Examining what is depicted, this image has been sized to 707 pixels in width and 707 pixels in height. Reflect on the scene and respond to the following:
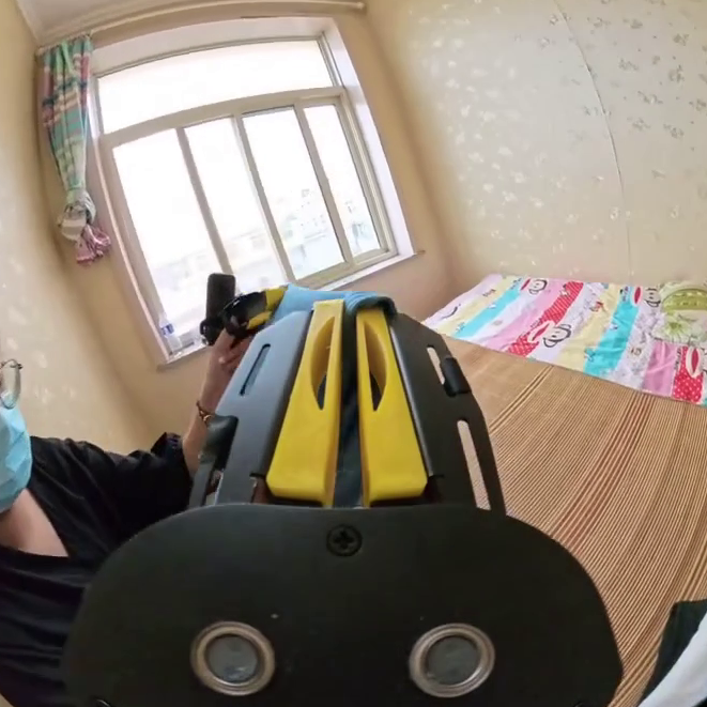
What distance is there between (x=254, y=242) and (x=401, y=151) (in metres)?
1.233

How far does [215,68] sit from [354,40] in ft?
3.406

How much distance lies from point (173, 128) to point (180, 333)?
1.273 meters

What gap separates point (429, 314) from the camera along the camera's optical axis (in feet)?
7.183

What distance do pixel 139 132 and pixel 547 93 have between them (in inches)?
91.22

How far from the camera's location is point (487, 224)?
1.727m

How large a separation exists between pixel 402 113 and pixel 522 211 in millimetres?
1147

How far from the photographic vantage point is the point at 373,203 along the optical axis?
2040 mm

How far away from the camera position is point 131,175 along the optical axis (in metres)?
1.247

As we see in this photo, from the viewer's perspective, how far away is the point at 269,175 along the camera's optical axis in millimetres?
1635

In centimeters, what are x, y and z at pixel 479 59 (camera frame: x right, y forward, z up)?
(74.4, 105.7, 160.6)

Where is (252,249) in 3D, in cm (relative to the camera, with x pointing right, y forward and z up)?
(-62.8, 171.5, 63.2)

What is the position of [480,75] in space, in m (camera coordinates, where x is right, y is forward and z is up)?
(0.754, 1.125, 1.533)

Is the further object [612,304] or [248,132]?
[248,132]

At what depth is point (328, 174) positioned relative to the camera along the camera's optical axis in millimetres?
1833

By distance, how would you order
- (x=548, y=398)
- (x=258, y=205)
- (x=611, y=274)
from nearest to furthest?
(x=548, y=398) < (x=611, y=274) < (x=258, y=205)

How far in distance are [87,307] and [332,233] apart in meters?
1.605

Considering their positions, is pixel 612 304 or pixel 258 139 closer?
pixel 612 304

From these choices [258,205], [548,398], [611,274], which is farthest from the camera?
[258,205]

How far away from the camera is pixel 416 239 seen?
202.2 centimetres

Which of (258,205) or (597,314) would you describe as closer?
(597,314)

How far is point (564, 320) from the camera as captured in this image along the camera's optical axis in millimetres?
1158

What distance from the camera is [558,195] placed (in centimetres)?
122.7
